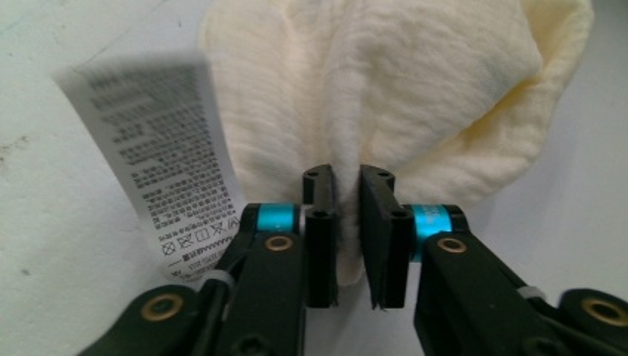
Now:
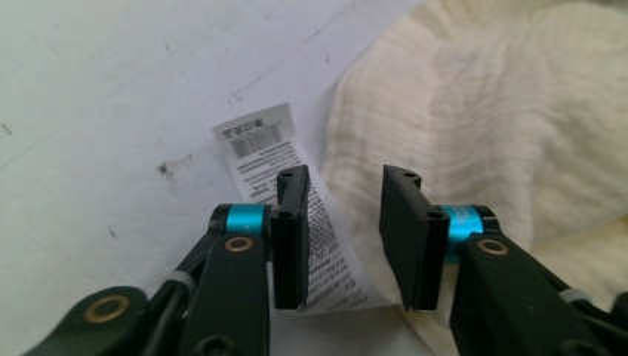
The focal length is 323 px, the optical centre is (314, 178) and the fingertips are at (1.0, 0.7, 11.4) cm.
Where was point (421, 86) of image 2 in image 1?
[282, 33]
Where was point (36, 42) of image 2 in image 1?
out of view
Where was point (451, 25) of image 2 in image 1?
out of view
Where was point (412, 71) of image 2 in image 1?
[274, 17]
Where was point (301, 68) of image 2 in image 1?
[150, 36]
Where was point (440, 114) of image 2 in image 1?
[304, 64]
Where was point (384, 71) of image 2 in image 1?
[247, 15]
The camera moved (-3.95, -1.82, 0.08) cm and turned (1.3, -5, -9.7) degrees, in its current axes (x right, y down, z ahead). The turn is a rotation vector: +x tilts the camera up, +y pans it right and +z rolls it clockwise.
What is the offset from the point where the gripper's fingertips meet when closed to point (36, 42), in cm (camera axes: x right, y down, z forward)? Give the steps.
In image 1: out of view, so can't triangulate
Estimated depth ≈ 13.0 cm
Right of the camera = (x − centre x) × depth ÷ focal length = (36 − 314) × 13.0 ÷ 323 = -11.2 cm
Down from the camera = (y − centre y) × depth ÷ focal length = (42 − 178) × 13.0 ÷ 323 = -5.5 cm
Offset = (right, down, depth) − fingertips = (-11.2, -5.5, 13.0) − (1.0, 0.7, 11.4) = (-12.2, -6.2, 1.6) cm
Between the fingers? no
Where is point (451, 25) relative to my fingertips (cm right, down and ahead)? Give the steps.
In image 1: out of view, so can't triangulate
Estimated depth ≈ 15.7 cm
Right of the camera = (x − centre x) × depth ÷ focal length = (451 − 314) × 15.7 ÷ 323 = 6.7 cm
Down from the camera = (y − centre y) × depth ÷ focal length = (25 − 178) × 15.7 ÷ 323 = -7.4 cm
Offset = (right, down, depth) − fingertips = (6.7, -7.4, 15.7) − (1.0, 0.7, 11.4) = (5.7, -8.1, 4.3) cm
Between the fingers? no
